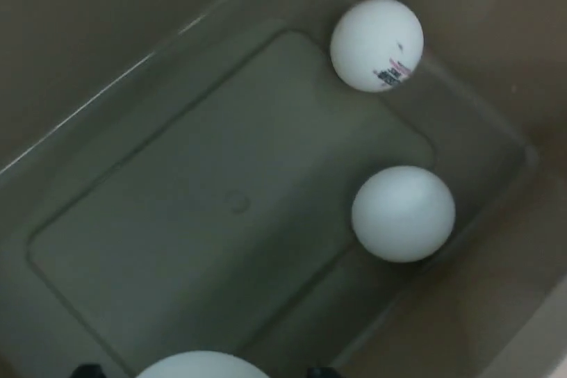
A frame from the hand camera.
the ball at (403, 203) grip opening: 4.4 centimeters
